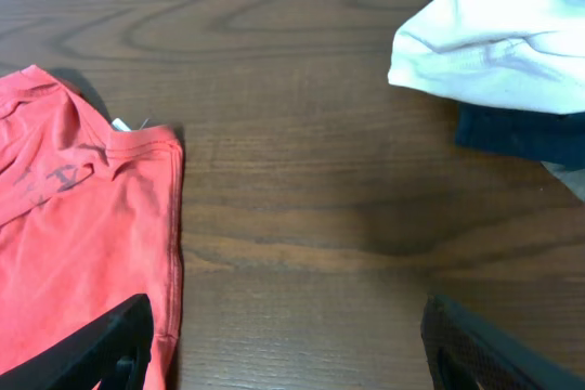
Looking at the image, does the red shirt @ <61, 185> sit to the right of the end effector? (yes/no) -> No
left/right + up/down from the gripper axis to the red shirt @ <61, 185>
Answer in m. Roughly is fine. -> 0.21 m left and 0.06 m down
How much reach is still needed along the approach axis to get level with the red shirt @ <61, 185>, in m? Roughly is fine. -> 0.22 m
